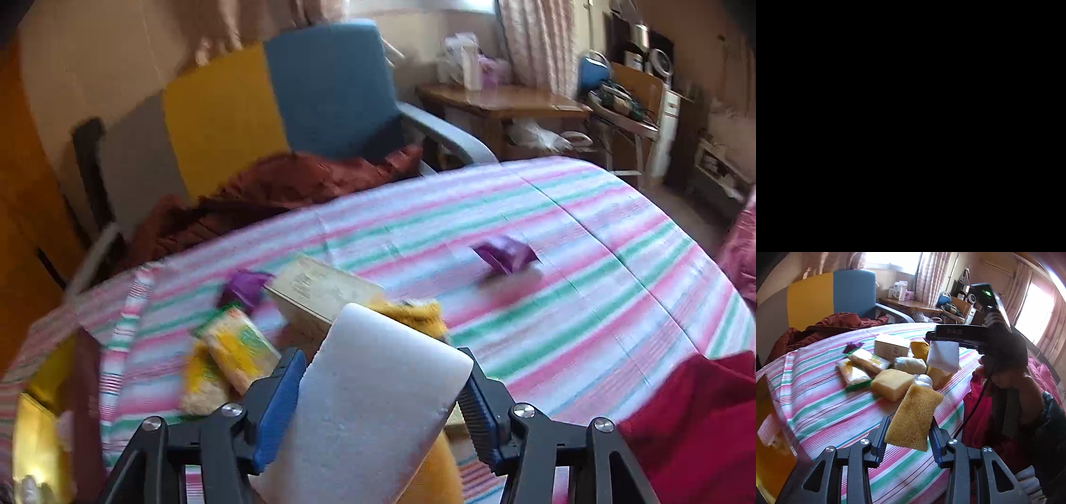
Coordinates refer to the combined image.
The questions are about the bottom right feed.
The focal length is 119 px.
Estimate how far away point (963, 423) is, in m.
0.216
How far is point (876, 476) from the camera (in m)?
0.135
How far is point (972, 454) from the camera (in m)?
0.065
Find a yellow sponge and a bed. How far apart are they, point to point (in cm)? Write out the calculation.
Yellow sponge: at (914, 416), depth ≈ 10.0 cm
Bed: at (823, 407), depth ≈ 18.7 cm
Difference across the image ≈ 17.0 cm
Depth difference = 18.7 - 10.0 = 8.7 cm
Straight-line distance = √(difference across the image² + depth difference²) = √(17.0² + 8.7²) = 19.1 cm
